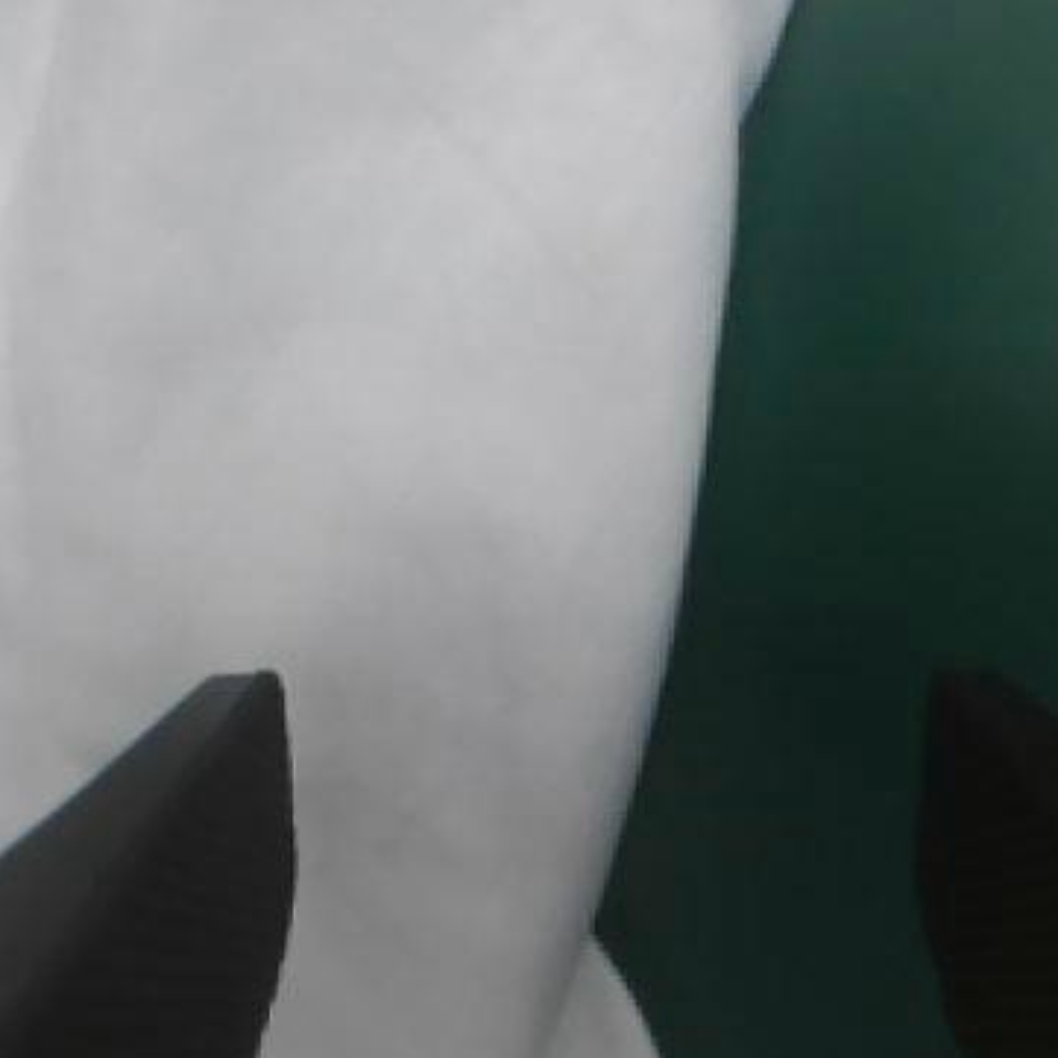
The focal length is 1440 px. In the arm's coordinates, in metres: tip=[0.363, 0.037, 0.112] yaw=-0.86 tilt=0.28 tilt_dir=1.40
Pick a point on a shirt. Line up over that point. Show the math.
Shirt: at (174, 347)
Going straight down, the gripper lands at: (642, 656)
Gap right in the picture ≈ -0.053 m
Gap up in the picture ≈ 0.031 m
Picture right, in the arm's axes = (cos(yaw), sin(yaw)) = (cos(-0.86), sin(-0.86)) = (0.652, -0.758)
Picture up, in the arm's axes = (-sin(yaw), cos(yaw)) = (0.758, 0.652)
Move = gap right × picture right + gap up × picture up = -0.053 × (0.652, -0.758) + 0.031 × (0.758, 0.652) = (-0.011, 0.060) m
Goal = tip + move = (0.363, 0.037) + (-0.011, 0.060) = (0.352, 0.097) m
Distance to move = √((-0.011)² + 0.060²) = 0.061 m
Lined up before moving (within 0.02 m)? 0.061 ≥ 0.02, so no
